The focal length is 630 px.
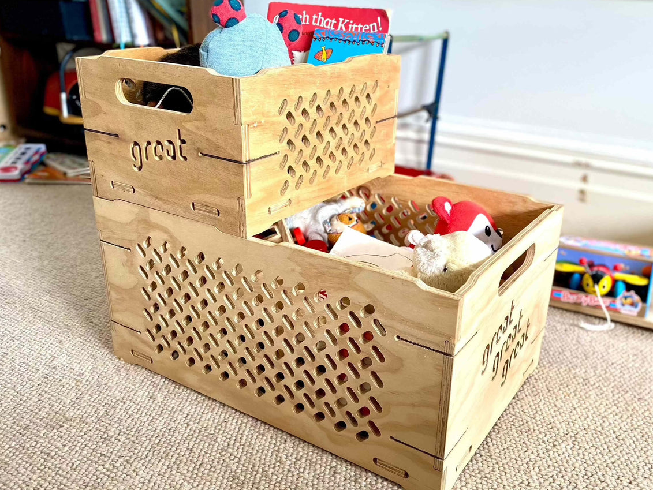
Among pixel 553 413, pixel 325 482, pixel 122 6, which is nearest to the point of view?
pixel 325 482

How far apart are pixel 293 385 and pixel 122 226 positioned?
0.38 meters

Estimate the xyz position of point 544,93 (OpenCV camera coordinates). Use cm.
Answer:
(55, -38, 158)

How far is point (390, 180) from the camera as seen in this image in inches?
45.3

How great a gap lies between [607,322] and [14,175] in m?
1.77

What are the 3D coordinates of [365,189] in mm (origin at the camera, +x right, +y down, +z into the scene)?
(72, -103, 1180)

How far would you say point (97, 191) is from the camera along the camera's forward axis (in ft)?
3.33

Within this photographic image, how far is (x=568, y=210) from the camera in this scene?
5.27 ft

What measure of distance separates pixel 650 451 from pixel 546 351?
0.29 meters

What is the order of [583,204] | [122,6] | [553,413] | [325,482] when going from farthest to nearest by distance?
1. [122,6]
2. [583,204]
3. [553,413]
4. [325,482]

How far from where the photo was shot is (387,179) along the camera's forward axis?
45.4 inches

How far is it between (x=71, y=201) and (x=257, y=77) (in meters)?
1.30

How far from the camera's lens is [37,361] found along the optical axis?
1115 millimetres

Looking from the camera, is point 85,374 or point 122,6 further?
point 122,6

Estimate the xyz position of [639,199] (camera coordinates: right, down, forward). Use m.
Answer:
(0.76, -0.11, 1.51)

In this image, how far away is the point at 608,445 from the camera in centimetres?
93

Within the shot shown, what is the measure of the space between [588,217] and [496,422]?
81cm

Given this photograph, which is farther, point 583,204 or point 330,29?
point 583,204

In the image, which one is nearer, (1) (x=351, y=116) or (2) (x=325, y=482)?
(2) (x=325, y=482)

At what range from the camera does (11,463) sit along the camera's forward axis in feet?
2.87

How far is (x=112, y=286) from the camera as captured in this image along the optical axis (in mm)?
1078

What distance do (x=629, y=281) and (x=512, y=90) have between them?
0.60m

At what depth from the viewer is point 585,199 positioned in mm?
1577
